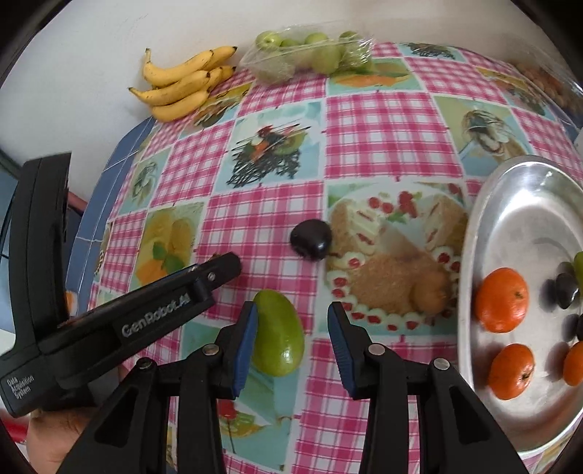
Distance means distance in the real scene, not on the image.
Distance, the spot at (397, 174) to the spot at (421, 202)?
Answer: 3 centimeters
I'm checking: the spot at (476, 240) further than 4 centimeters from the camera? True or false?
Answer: true
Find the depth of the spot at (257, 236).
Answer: 19 centimeters
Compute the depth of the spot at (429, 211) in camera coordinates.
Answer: 14 centimeters
